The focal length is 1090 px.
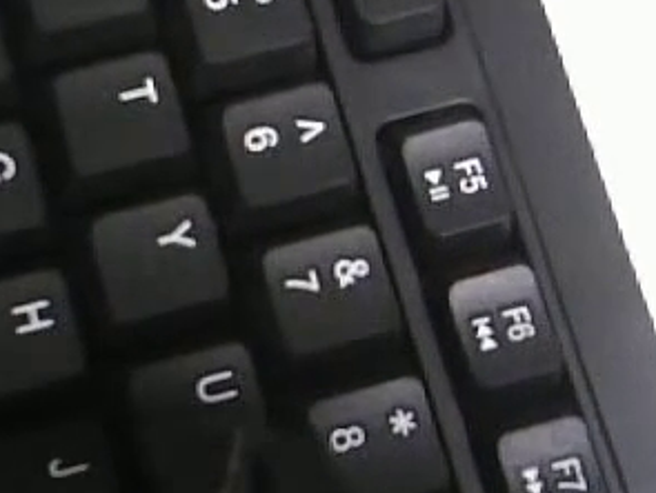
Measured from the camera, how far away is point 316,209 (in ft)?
0.46

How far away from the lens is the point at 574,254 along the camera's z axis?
14.4 cm

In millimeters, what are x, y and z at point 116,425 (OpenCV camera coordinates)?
(-25, 21, 130)

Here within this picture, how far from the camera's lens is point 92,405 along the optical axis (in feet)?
0.43

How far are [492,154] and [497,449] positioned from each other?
3.7 cm

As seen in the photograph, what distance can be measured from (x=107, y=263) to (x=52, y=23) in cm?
3.2

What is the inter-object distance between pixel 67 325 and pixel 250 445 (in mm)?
34

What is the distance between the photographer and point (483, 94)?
14.7 centimetres

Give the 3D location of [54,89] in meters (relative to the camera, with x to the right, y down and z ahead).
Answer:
(-0.034, -0.020, 0.136)

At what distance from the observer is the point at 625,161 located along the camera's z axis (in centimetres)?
16.7

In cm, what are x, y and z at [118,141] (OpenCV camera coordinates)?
(-2.6, -1.3, 13.6)

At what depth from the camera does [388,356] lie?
13.6cm

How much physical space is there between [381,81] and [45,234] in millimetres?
48

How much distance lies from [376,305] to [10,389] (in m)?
0.05

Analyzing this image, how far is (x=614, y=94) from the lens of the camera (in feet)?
0.56

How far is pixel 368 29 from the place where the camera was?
0.14 meters

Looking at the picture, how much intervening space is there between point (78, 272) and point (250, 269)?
2.1cm

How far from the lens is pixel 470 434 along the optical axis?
136 millimetres
